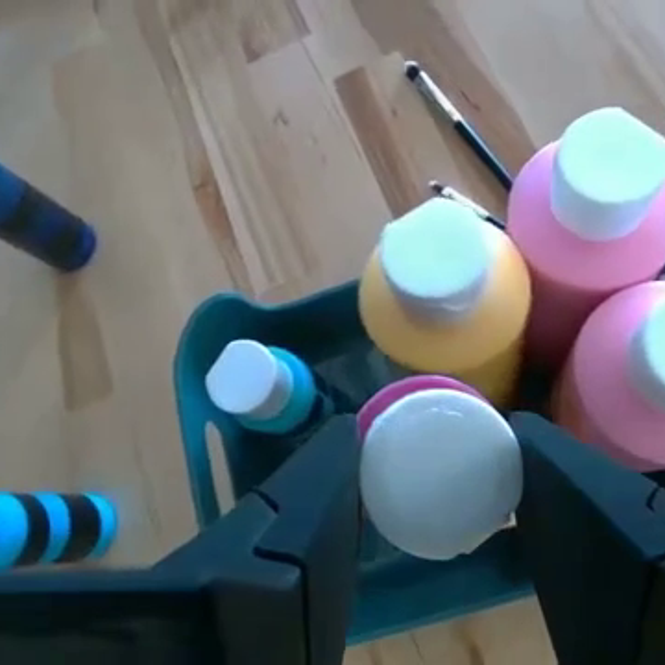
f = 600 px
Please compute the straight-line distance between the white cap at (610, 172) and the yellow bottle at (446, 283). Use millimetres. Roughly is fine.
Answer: 48 millimeters
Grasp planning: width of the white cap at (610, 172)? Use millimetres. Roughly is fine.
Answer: 26 millimeters
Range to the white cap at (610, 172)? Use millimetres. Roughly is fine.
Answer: 144 millimeters
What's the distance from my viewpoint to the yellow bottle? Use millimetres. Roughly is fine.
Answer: 144 millimeters
